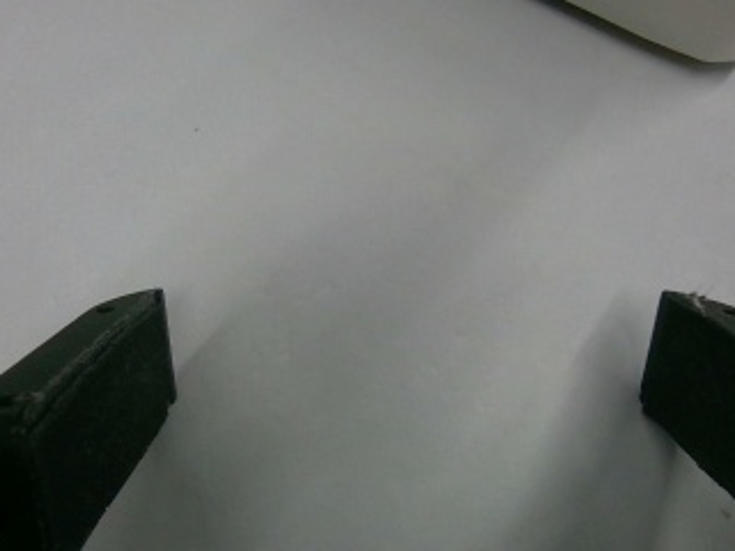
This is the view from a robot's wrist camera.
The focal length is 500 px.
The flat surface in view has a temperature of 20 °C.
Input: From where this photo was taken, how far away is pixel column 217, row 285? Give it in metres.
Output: Relative to the camera, pixel column 217, row 285 sits at a depth of 0.109 m.
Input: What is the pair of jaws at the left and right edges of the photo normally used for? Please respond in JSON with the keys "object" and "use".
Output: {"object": "pair of jaws", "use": "grasping and holding objects"}
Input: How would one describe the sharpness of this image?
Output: Slightly soft and grainy
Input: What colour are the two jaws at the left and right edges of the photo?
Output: Black
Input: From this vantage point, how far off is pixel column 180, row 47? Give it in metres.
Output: In this image, the depth of pixel column 180, row 47 is roughly 0.141 m.
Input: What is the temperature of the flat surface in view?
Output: The temperature of the flat surface is 20 °C.
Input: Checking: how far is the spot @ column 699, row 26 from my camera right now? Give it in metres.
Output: Relative to the camera, the spot @ column 699, row 26 sits at a depth of 0.125 m.
